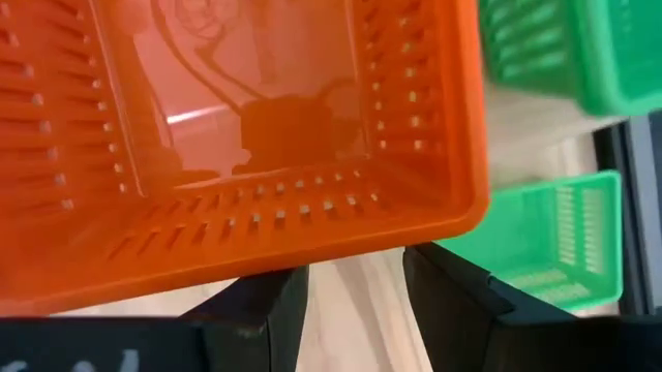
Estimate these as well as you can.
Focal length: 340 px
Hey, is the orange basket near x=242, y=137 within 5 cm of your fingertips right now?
no
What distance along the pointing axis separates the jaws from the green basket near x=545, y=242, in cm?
19.6
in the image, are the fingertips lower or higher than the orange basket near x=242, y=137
lower
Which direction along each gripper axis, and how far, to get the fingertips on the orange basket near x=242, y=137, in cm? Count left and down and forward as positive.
4.6, -2.6, 4.2
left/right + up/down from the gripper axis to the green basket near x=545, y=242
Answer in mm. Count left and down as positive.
-206, 111
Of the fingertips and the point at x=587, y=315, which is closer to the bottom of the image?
the point at x=587, y=315
